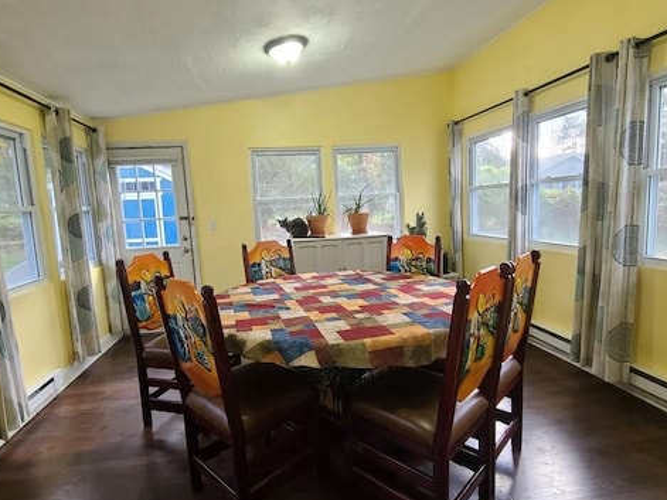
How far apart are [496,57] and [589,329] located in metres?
2.52

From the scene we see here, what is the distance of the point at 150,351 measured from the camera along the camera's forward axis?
6.97ft

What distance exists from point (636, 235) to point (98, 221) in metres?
4.17

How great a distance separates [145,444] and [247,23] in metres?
2.48

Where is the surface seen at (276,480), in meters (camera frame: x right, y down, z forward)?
(-0.23, 0.92, 1.52)

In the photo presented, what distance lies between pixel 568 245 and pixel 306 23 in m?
2.51

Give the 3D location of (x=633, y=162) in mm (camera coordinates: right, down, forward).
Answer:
(1739, -513, 2376)

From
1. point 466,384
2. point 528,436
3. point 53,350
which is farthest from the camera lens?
point 53,350

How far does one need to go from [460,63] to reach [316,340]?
3.87m

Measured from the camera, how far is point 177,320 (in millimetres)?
1451

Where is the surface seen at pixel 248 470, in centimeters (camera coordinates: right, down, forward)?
(-33, 85, 145)

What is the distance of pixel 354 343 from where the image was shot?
54.9 inches

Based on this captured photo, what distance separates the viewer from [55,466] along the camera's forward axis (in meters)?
1.82

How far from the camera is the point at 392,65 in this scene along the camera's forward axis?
12.4 feet

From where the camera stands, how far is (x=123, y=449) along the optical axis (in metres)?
1.96

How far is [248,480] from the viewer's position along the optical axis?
1.43 meters

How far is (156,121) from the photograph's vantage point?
12.3 feet

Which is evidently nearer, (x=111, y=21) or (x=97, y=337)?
(x=111, y=21)

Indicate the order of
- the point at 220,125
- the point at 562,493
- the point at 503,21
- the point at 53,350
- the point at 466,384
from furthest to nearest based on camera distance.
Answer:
1. the point at 220,125
2. the point at 503,21
3. the point at 53,350
4. the point at 562,493
5. the point at 466,384

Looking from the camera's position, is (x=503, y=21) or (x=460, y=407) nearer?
(x=460, y=407)

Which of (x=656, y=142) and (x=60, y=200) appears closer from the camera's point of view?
(x=656, y=142)

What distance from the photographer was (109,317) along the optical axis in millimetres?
3622

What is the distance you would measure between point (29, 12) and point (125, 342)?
2.80 metres
